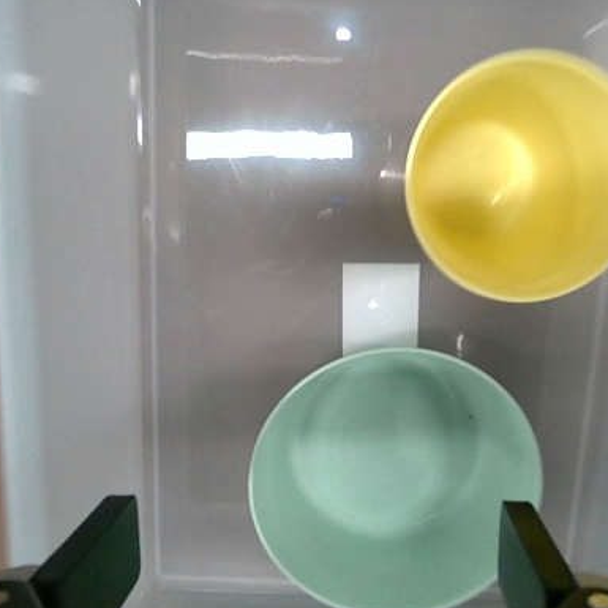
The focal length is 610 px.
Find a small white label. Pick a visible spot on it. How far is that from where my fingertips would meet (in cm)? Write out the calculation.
Where the fingertips would meet: at (321, 535), depth ≈ 16.4 cm
Small white label: at (379, 308), depth ≈ 28.6 cm
Ahead = object depth − fingertip depth = 28.6 − 16.4 = 12.2 cm
Right of the fingertips ≈ 1.9 cm
Down from the fingertips ≈ -6.0 cm
Total distance = √(ahead² + right² + down²) = √(12.2² + 1.9² + (-6.0)²) = 13.7 cm
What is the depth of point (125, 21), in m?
0.254
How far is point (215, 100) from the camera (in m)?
0.268
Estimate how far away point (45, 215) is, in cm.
20.5
